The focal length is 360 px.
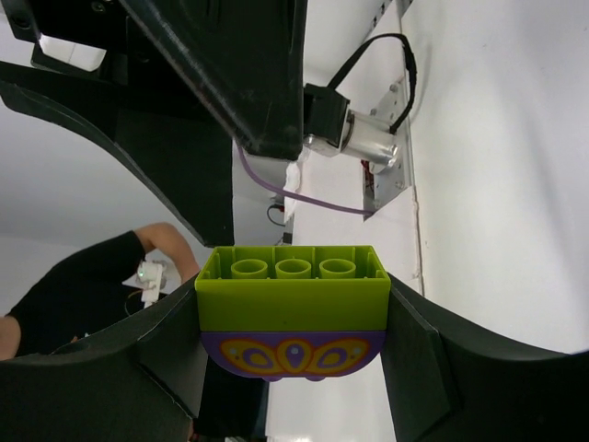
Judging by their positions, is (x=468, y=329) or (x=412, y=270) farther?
(x=412, y=270)

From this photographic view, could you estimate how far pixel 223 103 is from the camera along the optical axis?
0.09m

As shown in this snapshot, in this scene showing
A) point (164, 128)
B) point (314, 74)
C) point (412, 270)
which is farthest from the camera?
point (314, 74)

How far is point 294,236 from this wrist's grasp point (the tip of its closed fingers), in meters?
0.81

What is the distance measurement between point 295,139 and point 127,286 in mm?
1060

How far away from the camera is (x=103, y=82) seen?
0.536 feet

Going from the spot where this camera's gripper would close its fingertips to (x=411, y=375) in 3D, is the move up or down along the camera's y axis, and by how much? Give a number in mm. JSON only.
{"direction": "down", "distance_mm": 18}

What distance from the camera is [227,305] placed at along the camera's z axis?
11.8 cm

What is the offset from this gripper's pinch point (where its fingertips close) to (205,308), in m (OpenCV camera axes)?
(-0.028, 0.005, -0.032)

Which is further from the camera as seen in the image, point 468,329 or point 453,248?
point 453,248

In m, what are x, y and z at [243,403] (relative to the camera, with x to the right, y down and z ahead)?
(-0.157, 0.482, 0.975)

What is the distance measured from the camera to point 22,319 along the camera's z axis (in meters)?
0.90

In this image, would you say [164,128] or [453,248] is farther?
[453,248]

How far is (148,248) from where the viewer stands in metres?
1.06

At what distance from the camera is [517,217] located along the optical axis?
323 mm

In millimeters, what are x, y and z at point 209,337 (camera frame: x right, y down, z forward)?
(-31, 38, 122)

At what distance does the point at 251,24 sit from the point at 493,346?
9.2cm

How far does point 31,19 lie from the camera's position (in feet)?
0.47

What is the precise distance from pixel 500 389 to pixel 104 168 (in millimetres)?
1588

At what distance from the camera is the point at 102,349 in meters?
0.07

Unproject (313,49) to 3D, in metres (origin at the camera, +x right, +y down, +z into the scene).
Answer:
(0.028, -0.405, 0.828)

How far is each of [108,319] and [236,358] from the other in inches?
38.18

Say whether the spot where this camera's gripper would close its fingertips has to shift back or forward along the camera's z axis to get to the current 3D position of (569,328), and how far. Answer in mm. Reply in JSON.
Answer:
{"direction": "forward", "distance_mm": 113}

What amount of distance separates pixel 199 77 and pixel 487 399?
0.09 meters

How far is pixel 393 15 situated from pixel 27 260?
7.505 ft

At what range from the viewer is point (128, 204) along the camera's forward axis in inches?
64.96

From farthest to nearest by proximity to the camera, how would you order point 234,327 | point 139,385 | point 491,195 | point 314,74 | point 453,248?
point 314,74
point 453,248
point 491,195
point 234,327
point 139,385
